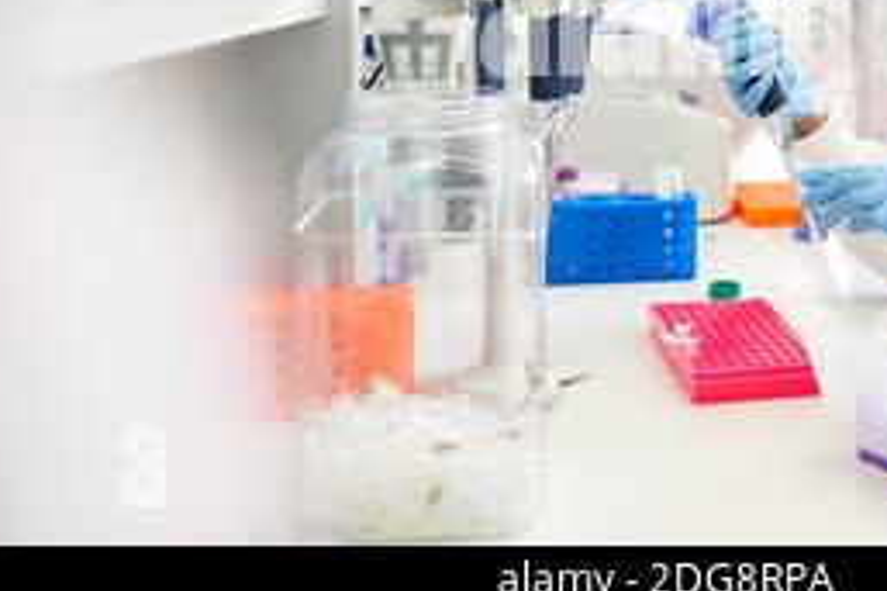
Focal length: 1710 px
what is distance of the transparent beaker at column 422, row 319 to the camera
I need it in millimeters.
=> Depth: 1050 millimeters.
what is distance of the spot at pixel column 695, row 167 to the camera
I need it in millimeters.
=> Depth: 1695 millimeters.
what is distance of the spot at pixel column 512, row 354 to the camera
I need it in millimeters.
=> Depth: 1077 millimeters.
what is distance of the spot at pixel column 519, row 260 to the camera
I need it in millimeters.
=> Depth: 1100 millimeters.
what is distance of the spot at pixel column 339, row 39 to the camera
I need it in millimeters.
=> Depth: 1254 millimeters.
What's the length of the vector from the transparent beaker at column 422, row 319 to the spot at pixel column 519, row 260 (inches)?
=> About 3.2 inches.
